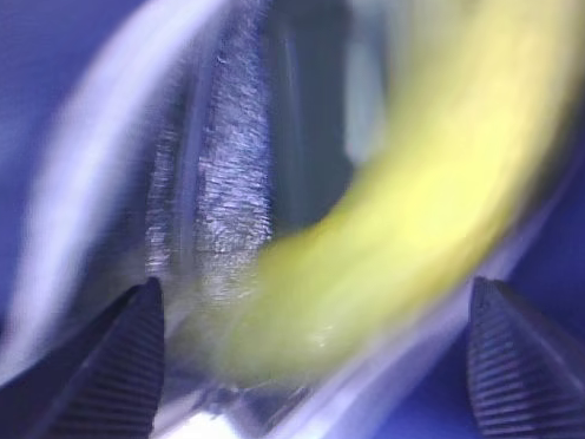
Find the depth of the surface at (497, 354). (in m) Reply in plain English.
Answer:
In this image, the depth of the surface at (497, 354) is roughly 0.103 meters.
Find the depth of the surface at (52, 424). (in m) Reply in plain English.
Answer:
In this image, the depth of the surface at (52, 424) is roughly 0.076 meters.
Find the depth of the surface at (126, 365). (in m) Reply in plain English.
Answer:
In this image, the depth of the surface at (126, 365) is roughly 0.102 meters.
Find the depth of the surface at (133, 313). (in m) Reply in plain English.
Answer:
In this image, the depth of the surface at (133, 313) is roughly 0.104 meters.
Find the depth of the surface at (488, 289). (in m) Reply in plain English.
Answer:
In this image, the depth of the surface at (488, 289) is roughly 0.109 meters.
